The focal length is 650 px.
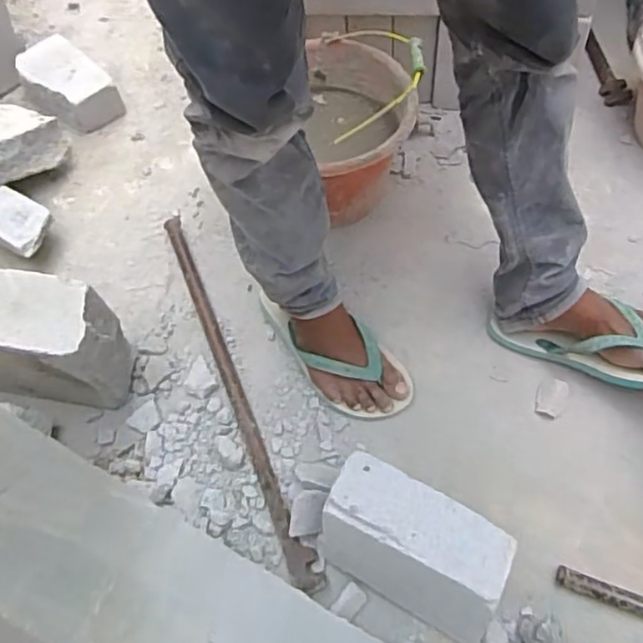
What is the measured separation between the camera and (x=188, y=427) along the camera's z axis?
882mm

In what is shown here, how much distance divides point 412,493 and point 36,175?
32.24 inches

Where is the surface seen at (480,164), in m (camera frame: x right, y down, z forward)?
(0.184, -0.182, 0.725)

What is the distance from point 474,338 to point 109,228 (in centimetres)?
60.7

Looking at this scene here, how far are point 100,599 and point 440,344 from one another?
542 mm

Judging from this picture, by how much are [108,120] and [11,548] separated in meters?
0.813

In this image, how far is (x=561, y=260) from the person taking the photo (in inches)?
30.72

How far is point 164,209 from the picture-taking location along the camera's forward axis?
1.069 metres

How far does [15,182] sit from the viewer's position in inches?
41.28

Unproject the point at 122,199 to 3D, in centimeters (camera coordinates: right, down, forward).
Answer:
(-33.3, -20.6, 108.9)

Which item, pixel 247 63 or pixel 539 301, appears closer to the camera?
pixel 247 63

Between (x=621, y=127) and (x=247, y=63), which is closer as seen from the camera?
(x=247, y=63)

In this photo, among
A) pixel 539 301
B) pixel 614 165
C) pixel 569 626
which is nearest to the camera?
pixel 569 626

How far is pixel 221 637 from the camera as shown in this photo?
0.618m

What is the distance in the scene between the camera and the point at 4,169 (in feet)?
3.371

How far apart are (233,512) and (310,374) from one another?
198 mm

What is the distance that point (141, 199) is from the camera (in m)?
1.086

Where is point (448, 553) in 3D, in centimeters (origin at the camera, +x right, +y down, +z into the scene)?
(12.8, 23.0, 65.7)

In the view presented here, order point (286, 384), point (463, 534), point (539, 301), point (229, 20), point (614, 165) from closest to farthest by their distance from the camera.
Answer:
point (229, 20)
point (463, 534)
point (539, 301)
point (286, 384)
point (614, 165)

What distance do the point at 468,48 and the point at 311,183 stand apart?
221mm

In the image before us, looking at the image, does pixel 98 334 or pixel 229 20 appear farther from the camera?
pixel 98 334

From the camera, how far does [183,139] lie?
113.5cm

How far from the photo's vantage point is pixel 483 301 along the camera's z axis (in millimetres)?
949
